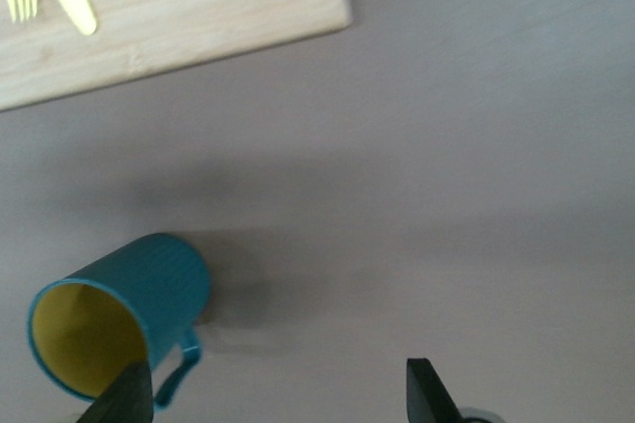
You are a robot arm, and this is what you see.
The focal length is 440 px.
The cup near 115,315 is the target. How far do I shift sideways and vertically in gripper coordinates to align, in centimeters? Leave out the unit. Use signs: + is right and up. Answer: -12.9, -3.5
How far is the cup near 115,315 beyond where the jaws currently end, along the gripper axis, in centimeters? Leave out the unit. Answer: 15.0
